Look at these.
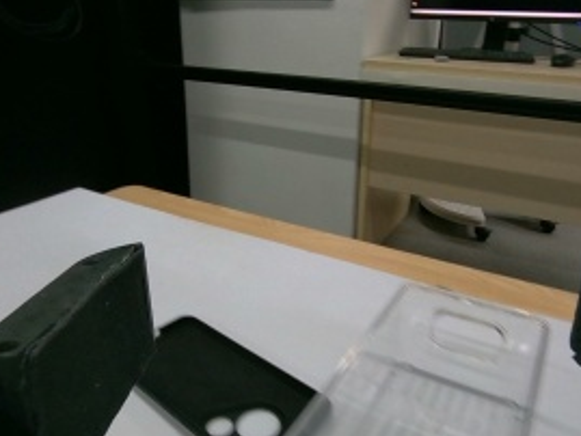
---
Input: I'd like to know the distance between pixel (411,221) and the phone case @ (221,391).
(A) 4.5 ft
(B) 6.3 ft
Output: B
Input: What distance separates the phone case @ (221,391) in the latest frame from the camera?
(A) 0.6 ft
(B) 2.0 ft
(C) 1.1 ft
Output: C
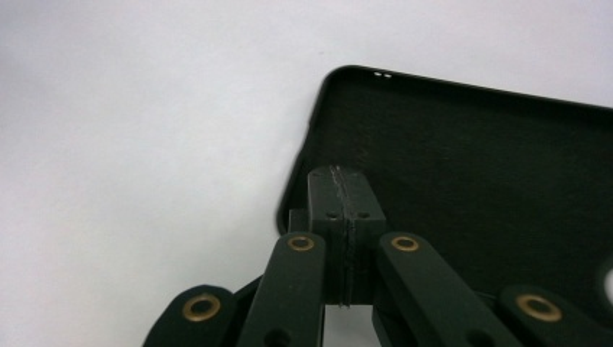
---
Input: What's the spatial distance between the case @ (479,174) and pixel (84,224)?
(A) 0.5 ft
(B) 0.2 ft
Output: A
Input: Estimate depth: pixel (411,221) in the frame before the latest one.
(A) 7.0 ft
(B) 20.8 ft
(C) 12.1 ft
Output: A
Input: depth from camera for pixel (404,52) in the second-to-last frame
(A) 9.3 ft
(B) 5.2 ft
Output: B
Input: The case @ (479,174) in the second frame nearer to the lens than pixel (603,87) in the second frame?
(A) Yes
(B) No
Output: A
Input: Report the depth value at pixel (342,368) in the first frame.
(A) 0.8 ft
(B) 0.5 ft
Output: A
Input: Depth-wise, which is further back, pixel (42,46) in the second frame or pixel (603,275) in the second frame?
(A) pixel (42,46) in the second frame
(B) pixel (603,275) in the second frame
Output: A
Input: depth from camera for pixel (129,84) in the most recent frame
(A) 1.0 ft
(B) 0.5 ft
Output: B
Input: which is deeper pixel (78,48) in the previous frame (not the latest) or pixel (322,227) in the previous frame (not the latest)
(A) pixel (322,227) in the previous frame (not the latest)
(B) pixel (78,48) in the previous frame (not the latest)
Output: A
